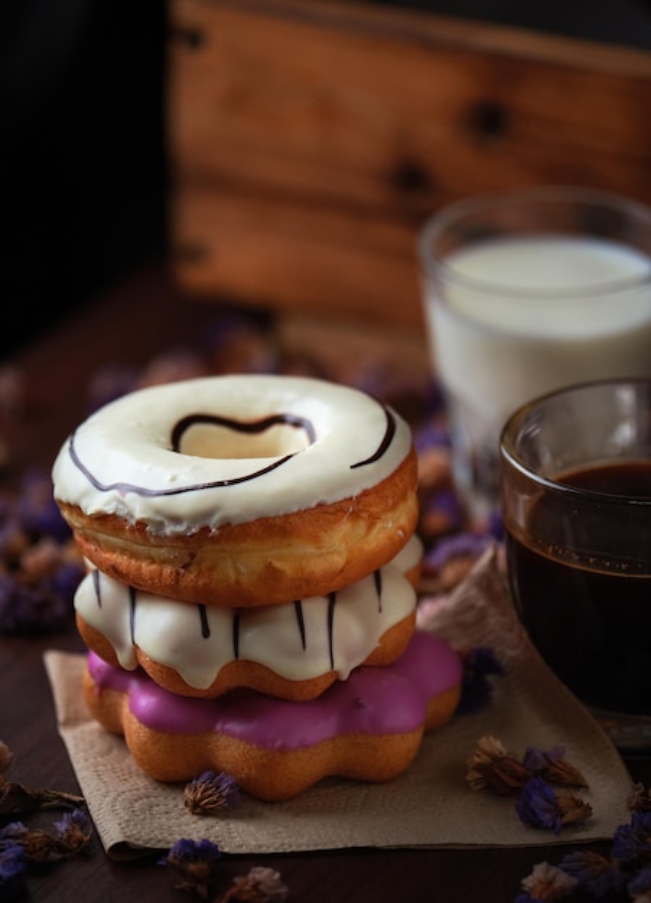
1. How long is the white glazed donut at 240,488, as best you can tell? I need it in centimeters. Round it. Number only.
9
2. From this vantage point, how far off is the white glazed donut at 240,488? I need it in centimeters. Round it. Number only.
51
